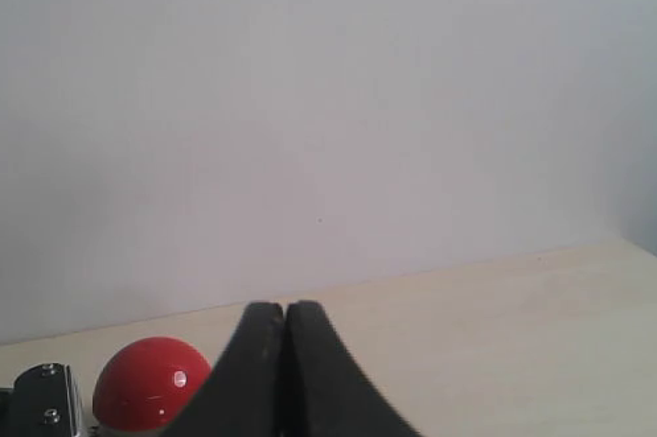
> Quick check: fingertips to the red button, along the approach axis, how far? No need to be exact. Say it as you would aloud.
two hundred eighty-eight millimetres
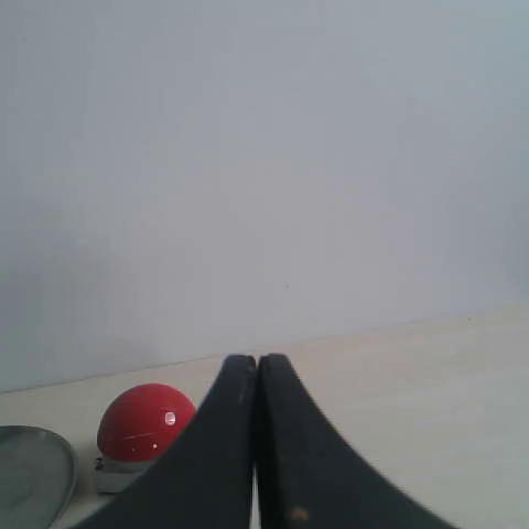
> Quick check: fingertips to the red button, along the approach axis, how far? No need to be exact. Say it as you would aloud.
two hundred eighty-nine millimetres
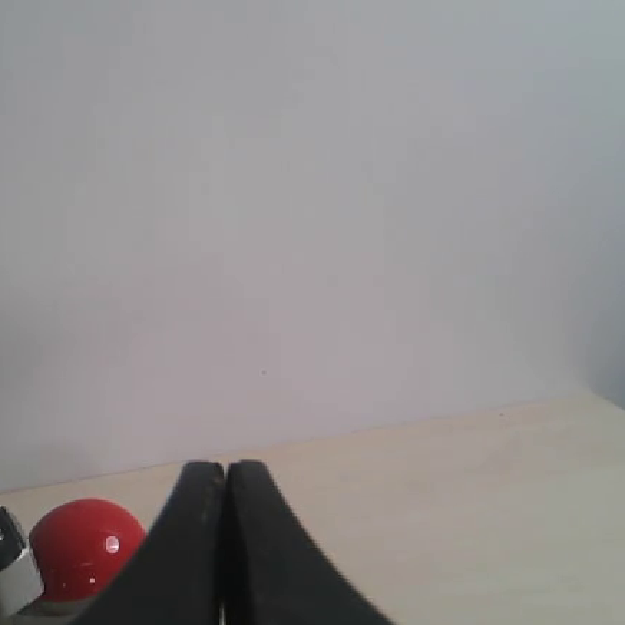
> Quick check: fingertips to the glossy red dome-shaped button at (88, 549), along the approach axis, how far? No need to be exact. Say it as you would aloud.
two hundred eighty-nine millimetres
